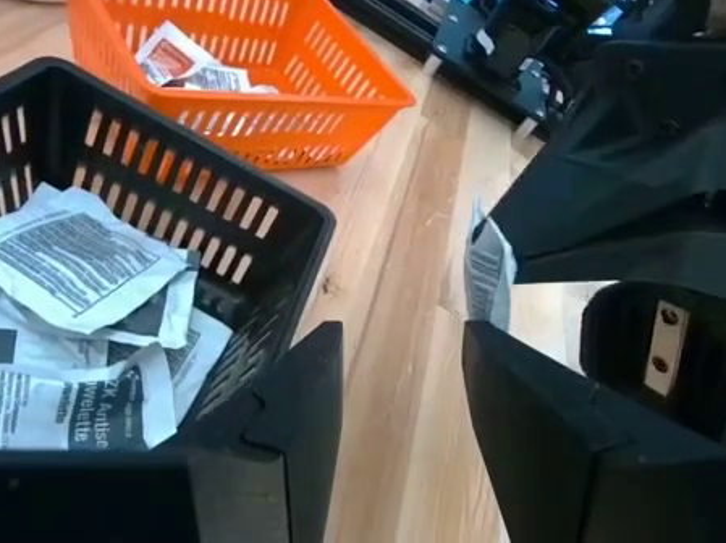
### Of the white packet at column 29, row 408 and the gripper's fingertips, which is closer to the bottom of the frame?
the white packet at column 29, row 408

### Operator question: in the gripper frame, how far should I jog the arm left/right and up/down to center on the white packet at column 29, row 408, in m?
left 0.096, down 0.028

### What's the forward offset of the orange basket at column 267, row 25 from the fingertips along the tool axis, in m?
0.258

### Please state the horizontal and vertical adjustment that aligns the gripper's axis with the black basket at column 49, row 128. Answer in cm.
left 12.1, up 3.5

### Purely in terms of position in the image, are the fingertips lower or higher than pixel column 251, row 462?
higher

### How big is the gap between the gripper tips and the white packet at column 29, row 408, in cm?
10.2

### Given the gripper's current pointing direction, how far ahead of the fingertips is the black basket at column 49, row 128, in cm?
9.2

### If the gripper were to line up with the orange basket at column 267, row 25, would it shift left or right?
left

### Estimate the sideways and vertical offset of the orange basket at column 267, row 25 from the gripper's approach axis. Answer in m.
left 0.068, up 0.080

